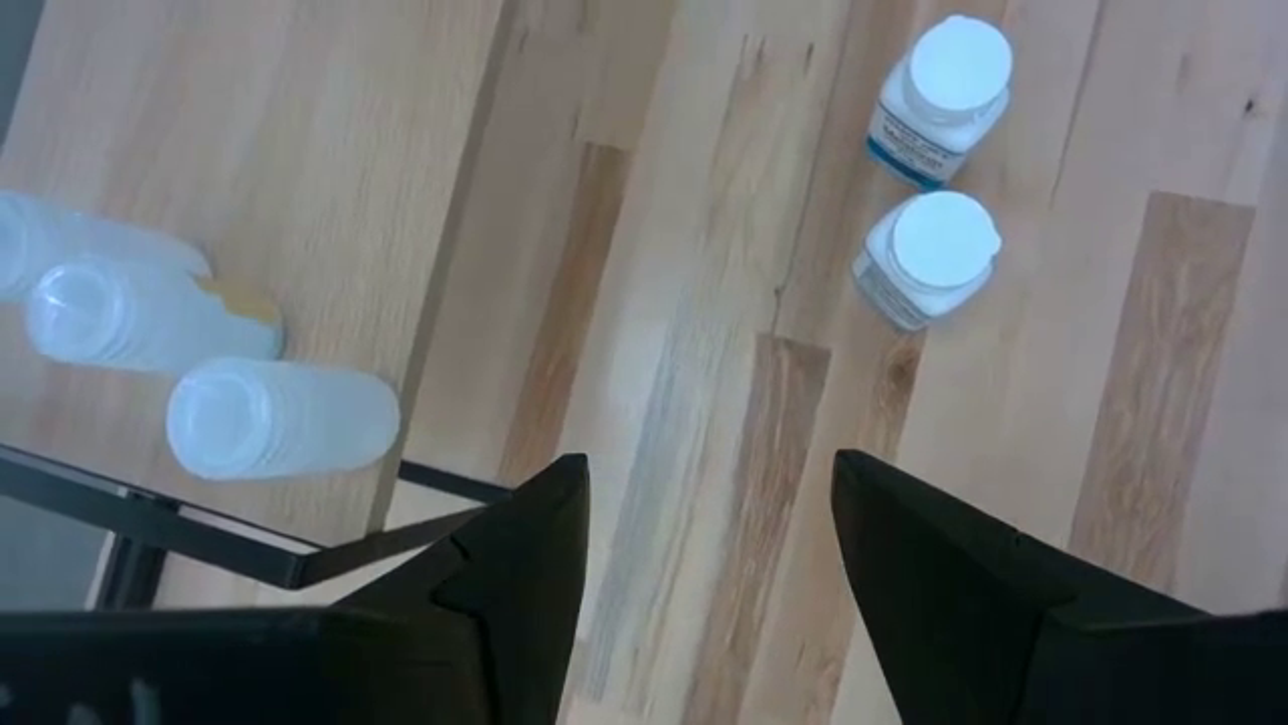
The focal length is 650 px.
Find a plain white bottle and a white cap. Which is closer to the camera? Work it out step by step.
Plain white bottle: at (51, 234), depth ≈ 18.8 cm
White cap: at (946, 240), depth ≈ 25.8 cm
Depths: 18.8 < 25.8
Closer to the camera: plain white bottle
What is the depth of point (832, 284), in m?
0.345
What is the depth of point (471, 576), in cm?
6.5
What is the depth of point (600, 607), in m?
0.350
